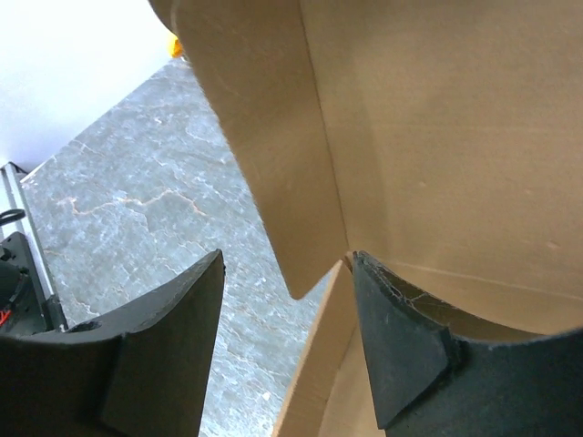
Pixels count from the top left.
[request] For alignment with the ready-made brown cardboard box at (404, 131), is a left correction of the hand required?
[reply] no
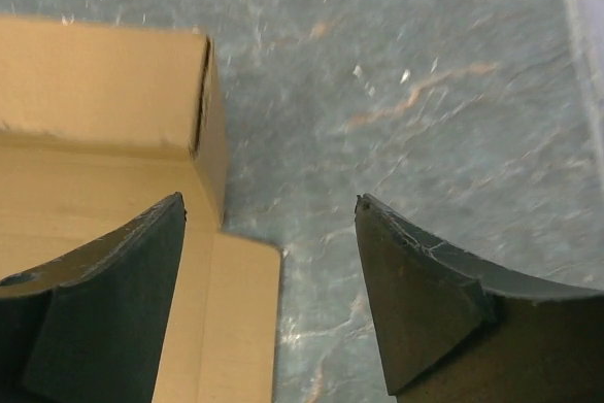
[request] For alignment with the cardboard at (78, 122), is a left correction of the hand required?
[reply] yes
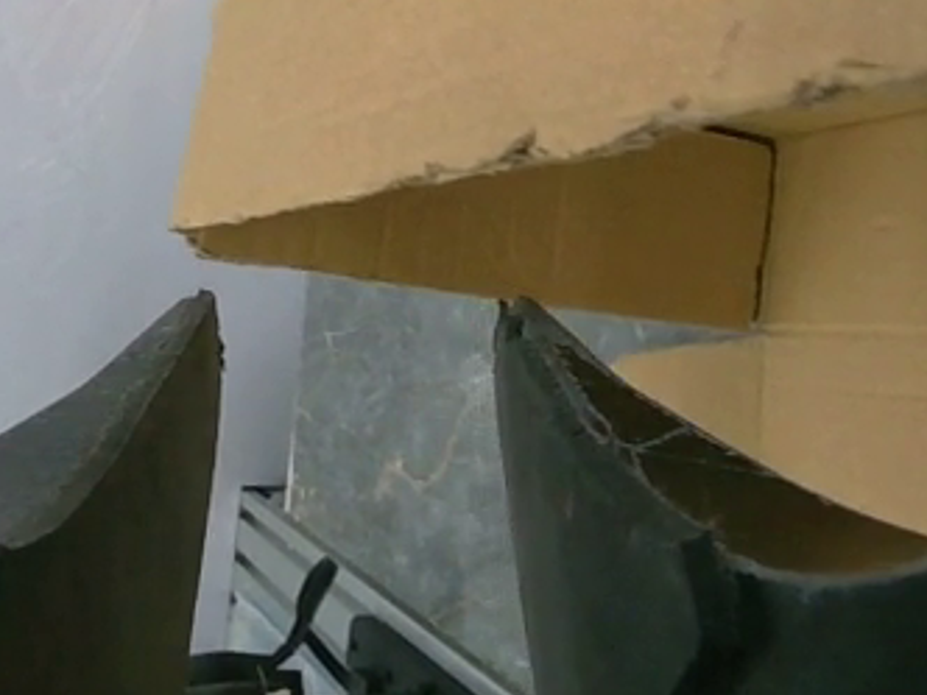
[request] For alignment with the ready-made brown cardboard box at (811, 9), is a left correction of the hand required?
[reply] no
